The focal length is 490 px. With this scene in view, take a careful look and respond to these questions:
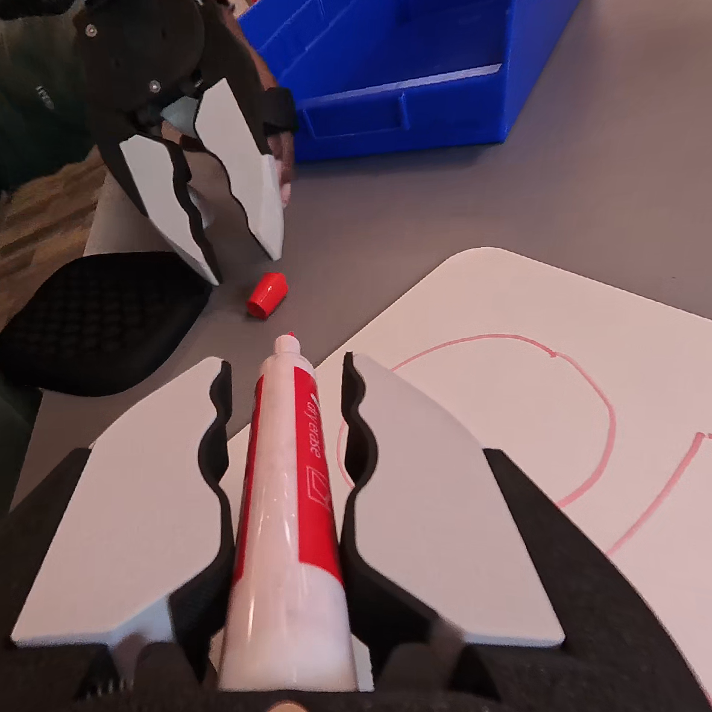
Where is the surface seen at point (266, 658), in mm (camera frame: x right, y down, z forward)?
(-11, 36, 54)

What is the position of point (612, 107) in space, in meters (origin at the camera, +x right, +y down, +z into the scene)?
(0.153, -0.152, 0.346)

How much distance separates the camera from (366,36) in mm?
530

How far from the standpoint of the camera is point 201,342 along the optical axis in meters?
0.30

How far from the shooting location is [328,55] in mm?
479

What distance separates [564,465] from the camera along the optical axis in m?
0.19

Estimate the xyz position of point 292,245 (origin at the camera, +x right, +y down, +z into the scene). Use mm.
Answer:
(-50, -75, 345)

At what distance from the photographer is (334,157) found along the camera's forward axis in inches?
15.99

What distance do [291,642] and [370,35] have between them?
600 mm

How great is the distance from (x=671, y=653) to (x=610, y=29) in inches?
18.62

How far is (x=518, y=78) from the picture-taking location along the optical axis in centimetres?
33.7

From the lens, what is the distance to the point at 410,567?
70 mm

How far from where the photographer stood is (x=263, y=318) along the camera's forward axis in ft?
0.96

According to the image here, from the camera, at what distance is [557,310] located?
0.24m
